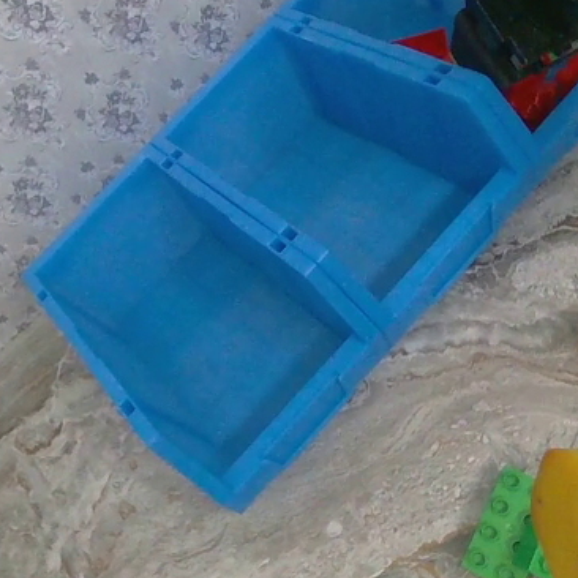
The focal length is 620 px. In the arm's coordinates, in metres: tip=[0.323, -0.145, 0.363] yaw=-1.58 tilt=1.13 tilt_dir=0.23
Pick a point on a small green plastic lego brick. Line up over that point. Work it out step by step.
Small green plastic lego brick: at (499, 550)
Where the gripper would land: below the image
Gap right in the image ≈ 0.014 m
Gap up in the image ≈ 0.042 m
Image right, in the arm's axes = (cos(yaw), sin(yaw)) = (cos(-1.58), sin(-1.58)) = (-0.009, -1.000)
Image up, in the arm's axes = (-sin(yaw), cos(yaw)) = (1.000, -0.009)
Move = gap right × image right + gap up × image up = 0.014 × (-0.009, -1.000) + 0.042 × (1.000, -0.009) = (0.042, -0.014) m
New position = tip + move = (0.323, -0.145) + (0.042, -0.014) = (0.365, -0.159) m
Distance to move = √(0.042² + (-0.014)²) = 0.044 m
Lined up to begin with (within 0.02 m)? 0.044 ≥ 0.02, so no
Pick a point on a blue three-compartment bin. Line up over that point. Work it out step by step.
Blue three-compartment bin: at (240, 277)
Where the gripper would land: below the image
Gap right in the image ≈ -0.143 m
Gap up in the image ≈ 0.275 m
Image right, in the arm's axes = (cos(yaw), sin(yaw)) = (cos(-1.58), sin(-1.58)) = (-0.009, -1.000)
Image up, in the arm's axes = (-sin(yaw), cos(yaw)) = (1.000, -0.009)
Move = gap right × image right + gap up × image up = -0.143 × (-0.009, -1.000) + 0.275 × (1.000, -0.009) = (0.276, 0.141) m
New position = tip + move = (0.323, -0.145) + (0.276, 0.141) = (0.599, -0.004) m
Distance to move = √(0.276² + 0.141²) = 0.310 m
Lined up to begin with (within 0.02 m)? 0.310 ≥ 0.02, so no
